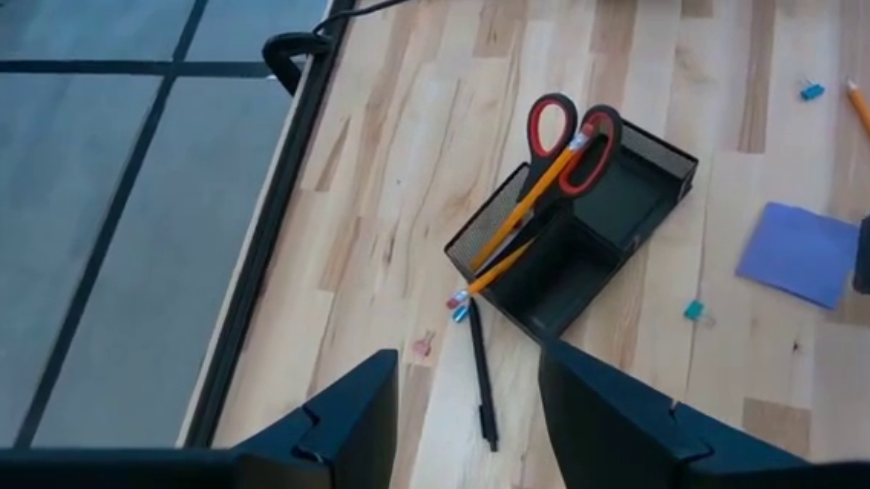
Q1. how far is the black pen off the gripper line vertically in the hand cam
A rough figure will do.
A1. 8 inches down

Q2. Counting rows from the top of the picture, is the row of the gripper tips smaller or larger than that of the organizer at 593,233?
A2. Larger

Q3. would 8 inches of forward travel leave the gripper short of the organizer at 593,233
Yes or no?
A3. Yes

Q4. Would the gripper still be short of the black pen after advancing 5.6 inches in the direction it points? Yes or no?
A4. Yes

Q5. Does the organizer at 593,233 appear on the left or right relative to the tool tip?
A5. Right

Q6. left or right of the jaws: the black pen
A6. Right

